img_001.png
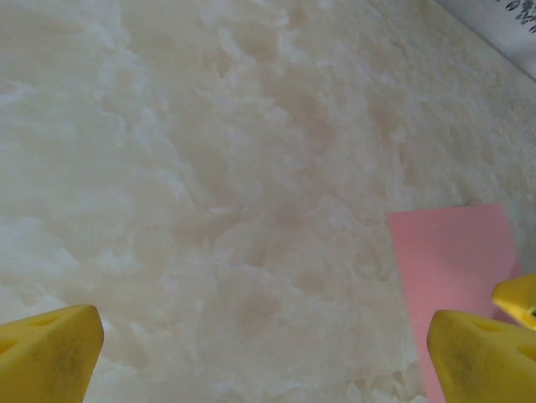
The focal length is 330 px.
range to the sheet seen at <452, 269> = 29.7 cm
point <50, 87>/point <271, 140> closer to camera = Point <50, 87>
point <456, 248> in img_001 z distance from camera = 30.7 cm
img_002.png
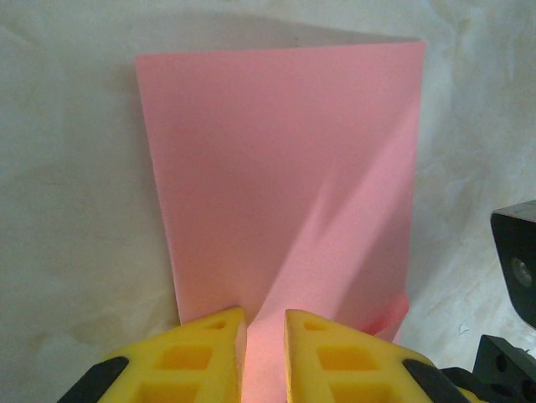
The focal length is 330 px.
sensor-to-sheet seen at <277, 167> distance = 8.8 cm
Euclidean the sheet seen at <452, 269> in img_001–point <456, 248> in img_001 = 2.1 cm
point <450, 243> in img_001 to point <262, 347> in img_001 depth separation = 11.4 cm
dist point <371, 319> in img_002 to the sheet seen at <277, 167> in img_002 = 8.5 cm
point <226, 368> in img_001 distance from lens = 17.9 cm
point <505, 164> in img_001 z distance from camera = 39.8 cm
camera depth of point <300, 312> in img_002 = 8.6 cm
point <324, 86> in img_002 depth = 9.0 cm
